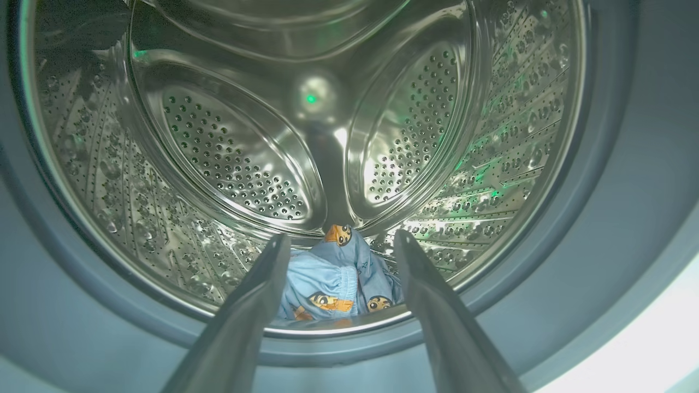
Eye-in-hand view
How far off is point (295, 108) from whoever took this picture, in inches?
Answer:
Around 14.5 in.
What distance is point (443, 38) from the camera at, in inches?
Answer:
Around 13.3 in.
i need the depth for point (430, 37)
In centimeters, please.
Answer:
Around 33.7 cm.
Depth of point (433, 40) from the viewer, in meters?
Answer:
Around 0.340 m.
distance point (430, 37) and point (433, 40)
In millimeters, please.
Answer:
Around 7 mm.
